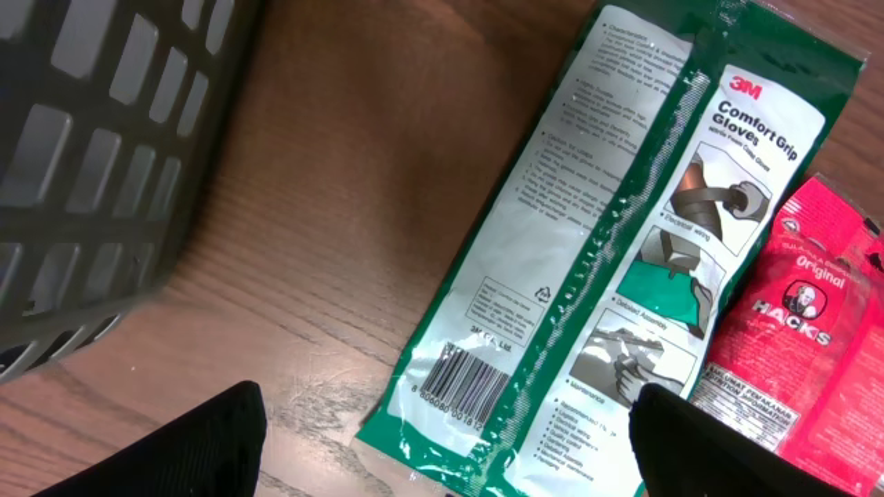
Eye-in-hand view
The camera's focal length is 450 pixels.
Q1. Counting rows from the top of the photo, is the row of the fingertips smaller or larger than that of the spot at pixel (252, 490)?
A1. Smaller

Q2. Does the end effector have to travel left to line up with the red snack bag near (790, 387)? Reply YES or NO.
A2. NO

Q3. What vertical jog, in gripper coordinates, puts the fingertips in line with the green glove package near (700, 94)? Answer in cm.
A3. 4.4cm up

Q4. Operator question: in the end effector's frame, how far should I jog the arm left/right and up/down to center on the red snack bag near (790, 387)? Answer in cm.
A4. 16.4cm right / 7.8cm down

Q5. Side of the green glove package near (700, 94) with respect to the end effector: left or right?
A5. Right

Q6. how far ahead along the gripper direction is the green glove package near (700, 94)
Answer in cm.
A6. 16.7cm

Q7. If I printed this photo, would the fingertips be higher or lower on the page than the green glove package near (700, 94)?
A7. Lower

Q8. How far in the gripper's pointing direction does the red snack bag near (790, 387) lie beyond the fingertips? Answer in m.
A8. 0.089m

